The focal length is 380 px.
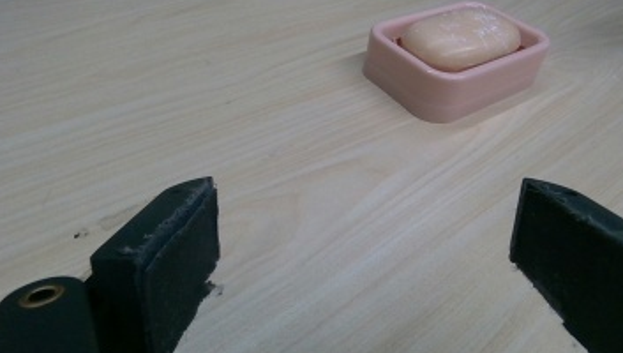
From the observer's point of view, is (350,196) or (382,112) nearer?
(350,196)

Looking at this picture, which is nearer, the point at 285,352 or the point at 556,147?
the point at 285,352

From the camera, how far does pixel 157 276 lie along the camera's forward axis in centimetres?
6.8

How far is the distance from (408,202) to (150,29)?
0.850 ft

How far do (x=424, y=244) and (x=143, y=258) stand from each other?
0.153 metres

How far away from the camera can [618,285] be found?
0.206 ft

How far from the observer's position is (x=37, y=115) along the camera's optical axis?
0.246m

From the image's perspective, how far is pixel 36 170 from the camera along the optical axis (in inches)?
8.50

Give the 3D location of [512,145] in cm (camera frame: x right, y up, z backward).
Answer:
(13.1, 2.0, -24.2)

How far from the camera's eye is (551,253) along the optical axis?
3.10 inches

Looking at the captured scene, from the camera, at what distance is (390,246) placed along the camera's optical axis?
0.189 m

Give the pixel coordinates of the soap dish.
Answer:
[457, 69]

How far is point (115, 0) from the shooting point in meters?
0.356

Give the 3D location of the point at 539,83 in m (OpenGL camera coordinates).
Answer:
(0.180, 0.073, -0.292)

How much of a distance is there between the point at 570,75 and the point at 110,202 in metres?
0.347

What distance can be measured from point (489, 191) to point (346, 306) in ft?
0.361

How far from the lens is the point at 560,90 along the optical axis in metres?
0.287

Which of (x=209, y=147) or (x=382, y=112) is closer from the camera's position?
(x=209, y=147)
